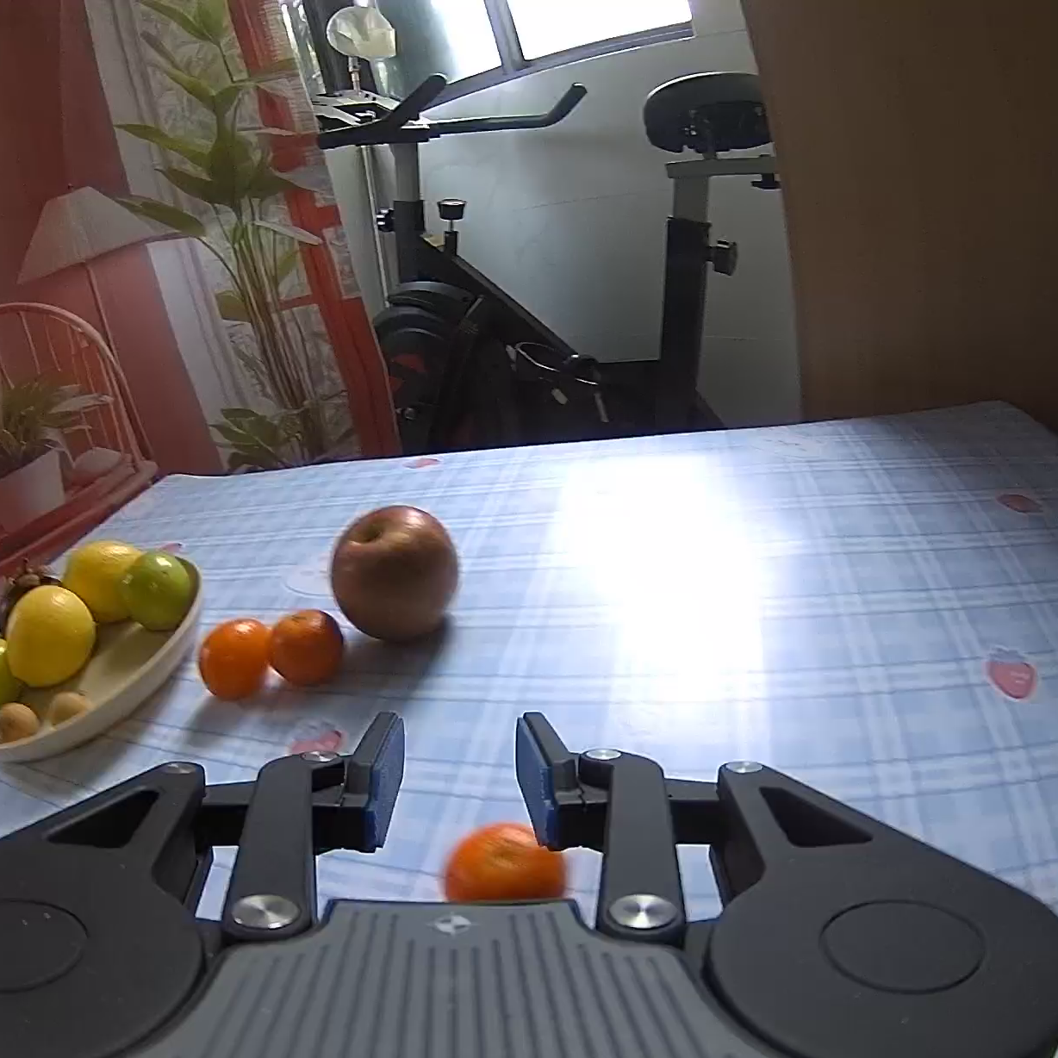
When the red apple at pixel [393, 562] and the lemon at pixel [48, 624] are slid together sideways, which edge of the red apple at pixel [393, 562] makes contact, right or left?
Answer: left
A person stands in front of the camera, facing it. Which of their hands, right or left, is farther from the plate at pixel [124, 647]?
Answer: left
